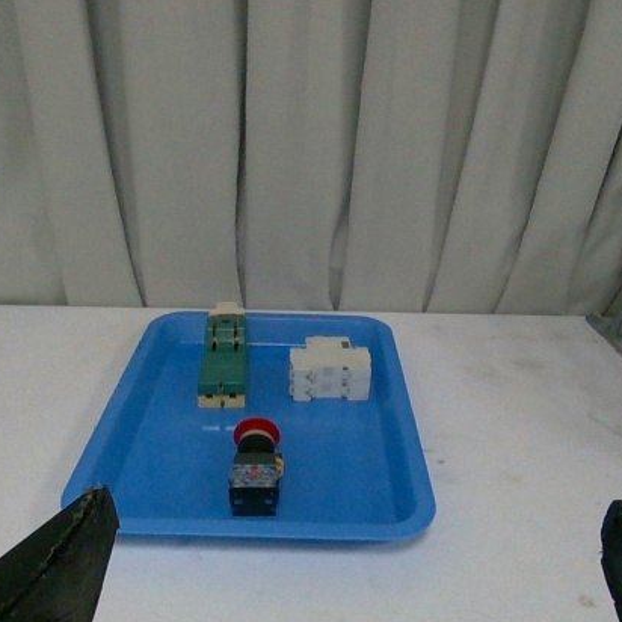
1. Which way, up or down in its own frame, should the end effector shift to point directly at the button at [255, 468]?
down
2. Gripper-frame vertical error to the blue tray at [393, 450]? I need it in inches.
down by 9.5 inches
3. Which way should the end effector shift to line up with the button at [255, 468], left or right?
left
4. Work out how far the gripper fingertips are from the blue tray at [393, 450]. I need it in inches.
about 16.1 inches
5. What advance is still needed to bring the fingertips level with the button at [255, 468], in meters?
about 0.276 meters
